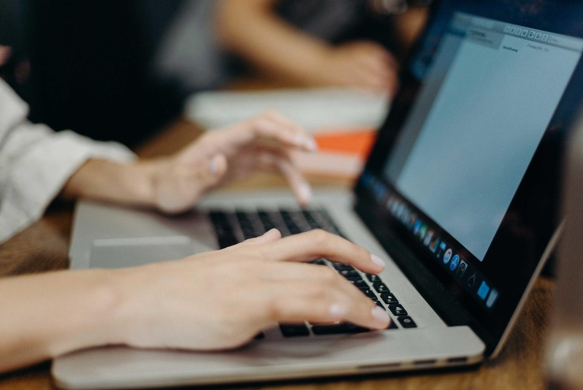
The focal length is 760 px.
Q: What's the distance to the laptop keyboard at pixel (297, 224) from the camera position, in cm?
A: 62.8 cm
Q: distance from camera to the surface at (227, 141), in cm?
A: 64.9 cm
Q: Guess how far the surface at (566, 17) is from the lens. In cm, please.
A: 48.5 cm
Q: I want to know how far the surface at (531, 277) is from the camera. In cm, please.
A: 44.8 cm
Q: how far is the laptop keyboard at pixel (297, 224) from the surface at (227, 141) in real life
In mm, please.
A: 95 mm
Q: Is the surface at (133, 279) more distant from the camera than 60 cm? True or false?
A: False
